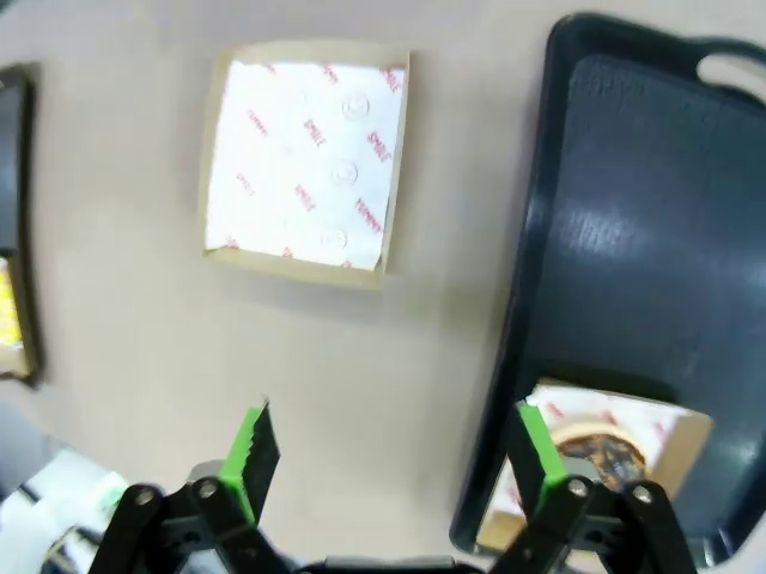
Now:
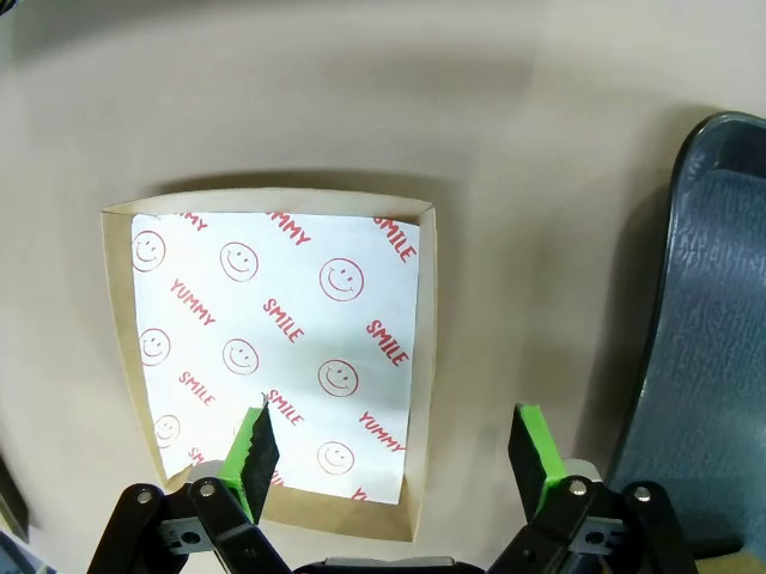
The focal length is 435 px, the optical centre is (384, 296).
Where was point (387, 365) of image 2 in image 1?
[377, 161]
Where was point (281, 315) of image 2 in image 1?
[314, 130]
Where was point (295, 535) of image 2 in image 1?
[293, 327]
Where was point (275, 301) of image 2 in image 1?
[312, 121]
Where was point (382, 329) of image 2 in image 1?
[377, 138]
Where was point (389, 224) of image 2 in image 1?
[387, 73]
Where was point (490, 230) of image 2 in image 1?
[446, 81]
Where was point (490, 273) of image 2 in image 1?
[445, 106]
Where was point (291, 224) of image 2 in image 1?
[329, 73]
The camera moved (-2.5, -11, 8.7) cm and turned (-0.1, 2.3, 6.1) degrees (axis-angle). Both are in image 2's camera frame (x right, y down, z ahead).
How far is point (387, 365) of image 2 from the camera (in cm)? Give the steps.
Same point in image 1: (377, 161)
Lens distortion: small
Corrected for the turn = (377, 161) rotated by (0.1, -2.3, -6.1) degrees = (345, 162)
Disparity in y = 162 − 365 = -203 px
Pixels from centre = 162 − 296 = -134 px
Depth = (focal length × move down − pixels from centre × move ahead) ÷ disparity = (435 × (-11) − (-134) × 8.7) ÷ (-203) = (-4785 − (-1165.8)) ÷ (-203) = -3619.2 ÷ (-203) = 17.8 cm
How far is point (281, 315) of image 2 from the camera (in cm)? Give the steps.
Same point in image 1: (314, 130)
Lens distortion: too large to triangulate
Estimated depth ≈ 17.5 cm
